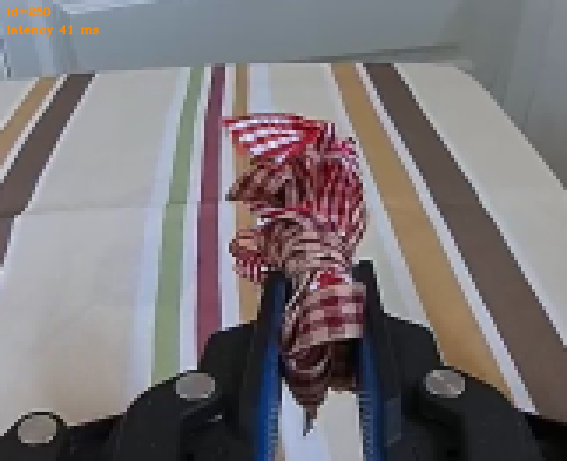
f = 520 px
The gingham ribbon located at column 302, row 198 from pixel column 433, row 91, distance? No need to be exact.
Best guess: 34 cm.

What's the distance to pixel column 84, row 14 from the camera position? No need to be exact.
58 cm from the camera.

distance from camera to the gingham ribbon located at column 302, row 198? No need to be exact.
12 cm.

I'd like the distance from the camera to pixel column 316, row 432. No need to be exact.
I'd say 20 cm.

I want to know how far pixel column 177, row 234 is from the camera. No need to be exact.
I'd say 29 cm.

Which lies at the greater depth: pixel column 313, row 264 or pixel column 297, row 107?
I think pixel column 297, row 107.

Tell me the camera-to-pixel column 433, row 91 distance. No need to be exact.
Depth: 42 cm.

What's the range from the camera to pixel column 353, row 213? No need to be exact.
Approximately 13 cm.

